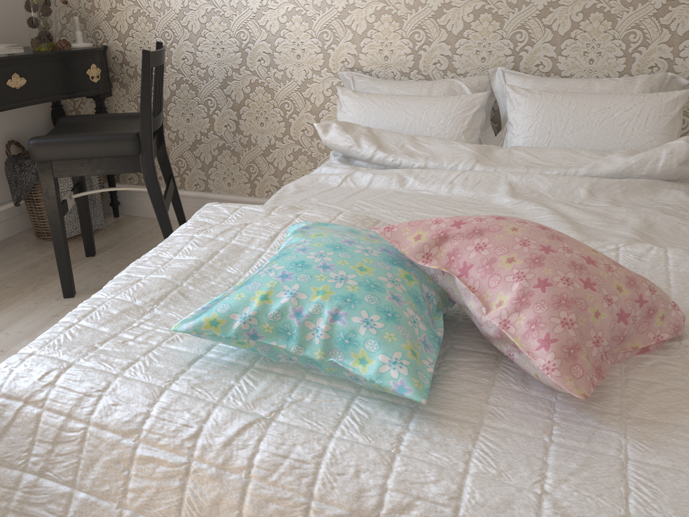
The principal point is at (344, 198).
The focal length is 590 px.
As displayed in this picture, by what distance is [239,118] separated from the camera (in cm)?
261

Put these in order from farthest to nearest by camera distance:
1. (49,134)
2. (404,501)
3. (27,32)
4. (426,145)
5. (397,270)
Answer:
(27,32), (49,134), (426,145), (397,270), (404,501)

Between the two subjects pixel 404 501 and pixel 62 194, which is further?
pixel 62 194

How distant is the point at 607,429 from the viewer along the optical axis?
28.1 inches

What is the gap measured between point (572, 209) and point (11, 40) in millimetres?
2464

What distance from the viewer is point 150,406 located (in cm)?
78

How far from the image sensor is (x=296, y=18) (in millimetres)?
2383

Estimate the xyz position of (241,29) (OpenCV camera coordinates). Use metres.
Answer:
(-0.43, -0.71, 2.47)

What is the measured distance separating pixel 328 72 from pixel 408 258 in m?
1.61

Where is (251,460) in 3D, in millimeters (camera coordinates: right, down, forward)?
(-111, 312, 708)

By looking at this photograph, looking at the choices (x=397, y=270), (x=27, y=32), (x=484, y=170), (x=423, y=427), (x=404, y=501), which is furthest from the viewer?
(x=27, y=32)

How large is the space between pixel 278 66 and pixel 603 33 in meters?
1.24

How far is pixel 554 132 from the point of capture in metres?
1.86

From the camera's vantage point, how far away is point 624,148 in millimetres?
1791

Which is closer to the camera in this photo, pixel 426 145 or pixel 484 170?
pixel 484 170

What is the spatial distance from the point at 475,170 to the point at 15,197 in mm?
1922

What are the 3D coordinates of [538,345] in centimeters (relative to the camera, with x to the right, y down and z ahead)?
(24, 18, 73)

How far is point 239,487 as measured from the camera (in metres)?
0.70

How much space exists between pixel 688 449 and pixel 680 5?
172 cm

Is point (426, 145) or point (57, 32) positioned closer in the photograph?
point (426, 145)

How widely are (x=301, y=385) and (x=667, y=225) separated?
3.35ft

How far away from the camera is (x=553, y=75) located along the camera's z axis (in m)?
2.14

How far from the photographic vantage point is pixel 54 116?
2838 mm
